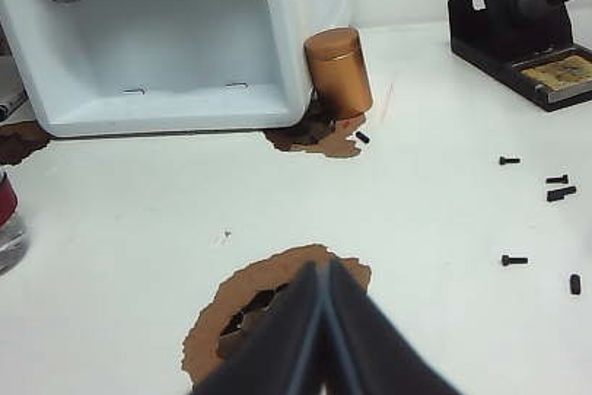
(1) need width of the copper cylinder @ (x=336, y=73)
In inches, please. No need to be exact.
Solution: 2 in
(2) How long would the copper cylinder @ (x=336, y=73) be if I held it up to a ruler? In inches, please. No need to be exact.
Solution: 3 in or so.
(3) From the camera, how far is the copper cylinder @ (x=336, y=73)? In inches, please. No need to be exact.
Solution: 22 in.
